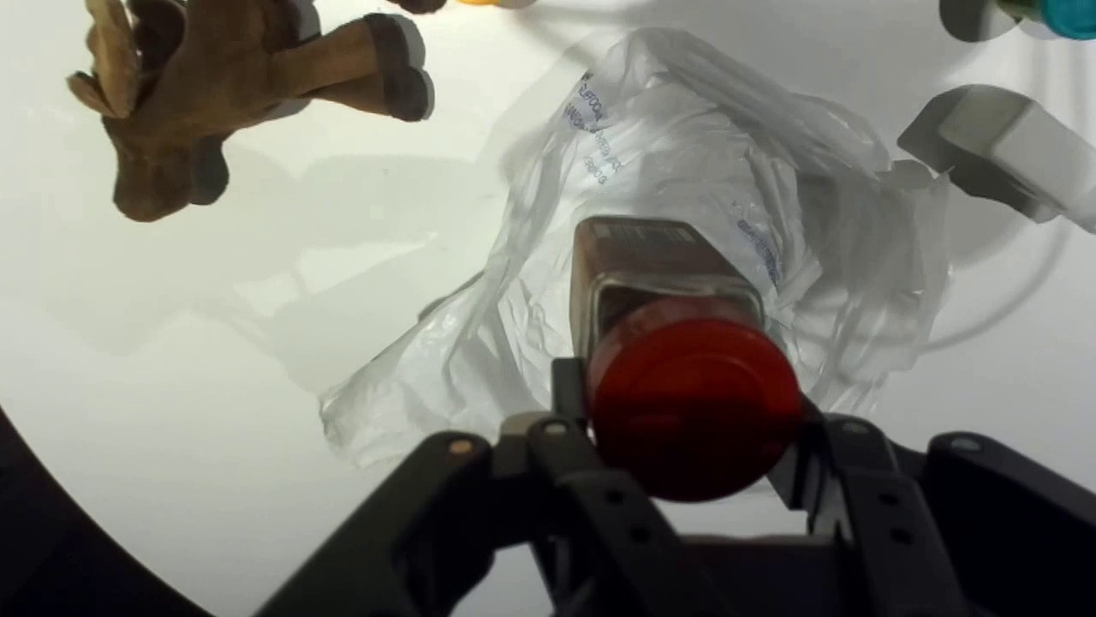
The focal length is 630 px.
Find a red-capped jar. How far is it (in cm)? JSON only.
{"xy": [690, 375], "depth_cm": 12.7}
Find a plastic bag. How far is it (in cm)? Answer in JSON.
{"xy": [682, 142], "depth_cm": 38.1}
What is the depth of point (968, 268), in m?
0.43
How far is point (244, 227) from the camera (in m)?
0.42
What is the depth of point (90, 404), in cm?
50.2
